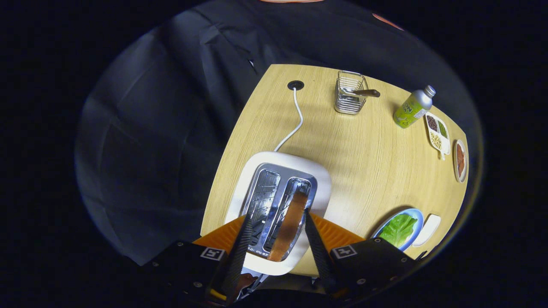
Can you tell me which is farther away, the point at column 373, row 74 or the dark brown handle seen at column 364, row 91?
point at column 373, row 74
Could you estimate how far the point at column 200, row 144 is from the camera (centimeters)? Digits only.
64.2
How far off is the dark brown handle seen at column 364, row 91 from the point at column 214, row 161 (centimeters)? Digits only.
78.5
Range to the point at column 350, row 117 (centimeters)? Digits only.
34.6
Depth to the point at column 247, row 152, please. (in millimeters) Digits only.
399
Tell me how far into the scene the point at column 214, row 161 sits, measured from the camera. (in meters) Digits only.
0.755
